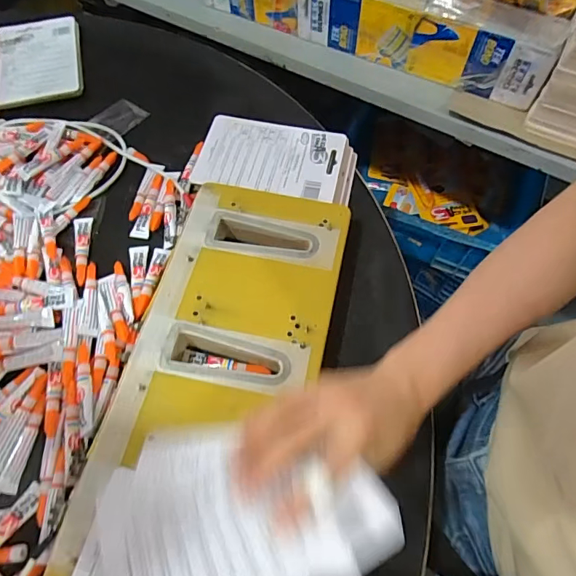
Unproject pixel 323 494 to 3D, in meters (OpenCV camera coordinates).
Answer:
(0.022, 0.127, 0.287)

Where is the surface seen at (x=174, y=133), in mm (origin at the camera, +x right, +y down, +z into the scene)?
(-153, -208, 600)

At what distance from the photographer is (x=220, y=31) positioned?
0.681 metres

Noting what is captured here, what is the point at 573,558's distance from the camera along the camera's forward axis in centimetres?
22.5

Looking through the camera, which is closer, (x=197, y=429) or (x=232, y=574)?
(x=232, y=574)

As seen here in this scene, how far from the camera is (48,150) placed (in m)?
0.549

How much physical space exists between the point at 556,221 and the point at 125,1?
774 millimetres

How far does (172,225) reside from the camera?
0.500 m

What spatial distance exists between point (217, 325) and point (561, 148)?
0.490 m

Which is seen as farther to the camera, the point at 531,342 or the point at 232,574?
the point at 531,342

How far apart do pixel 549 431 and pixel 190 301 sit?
0.992 ft

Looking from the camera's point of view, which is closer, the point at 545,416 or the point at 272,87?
the point at 545,416

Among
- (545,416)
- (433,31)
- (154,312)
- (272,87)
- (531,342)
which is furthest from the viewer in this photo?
(272,87)

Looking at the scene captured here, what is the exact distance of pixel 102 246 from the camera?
1.642 ft

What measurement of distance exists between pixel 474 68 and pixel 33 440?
2.127 ft

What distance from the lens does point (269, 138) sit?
1.770ft

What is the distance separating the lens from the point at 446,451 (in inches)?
18.96

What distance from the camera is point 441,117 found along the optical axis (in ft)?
1.923

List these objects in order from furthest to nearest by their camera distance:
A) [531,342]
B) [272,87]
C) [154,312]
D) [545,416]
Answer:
[272,87], [154,312], [531,342], [545,416]

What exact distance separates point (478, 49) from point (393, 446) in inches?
19.26

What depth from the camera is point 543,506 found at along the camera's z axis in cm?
25.4

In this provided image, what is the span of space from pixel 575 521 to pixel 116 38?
0.779 meters

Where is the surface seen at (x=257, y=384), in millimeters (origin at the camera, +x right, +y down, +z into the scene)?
(-26, 83, 397)
